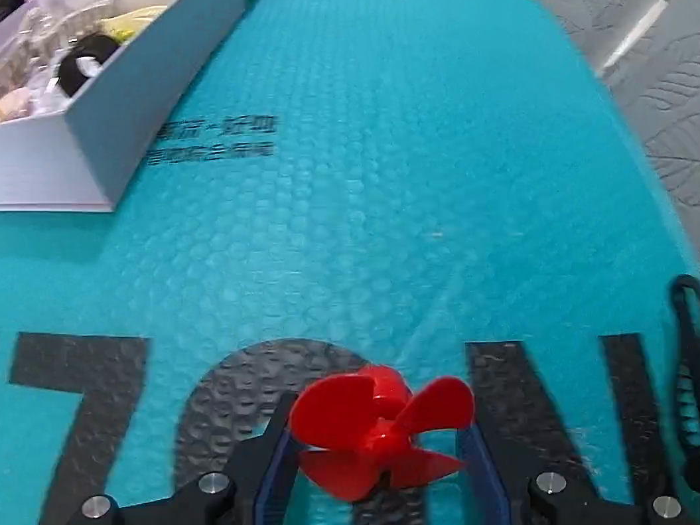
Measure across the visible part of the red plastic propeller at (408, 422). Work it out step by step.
Real size ~ 4.4 cm
Edge pixels: (310, 445), (474, 407)
Size in pixels = sqrt((474 - 310)**2 + (445 - 407)**2) = 168 px
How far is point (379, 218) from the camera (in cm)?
16.6
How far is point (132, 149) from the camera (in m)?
0.161
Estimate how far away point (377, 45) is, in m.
0.234
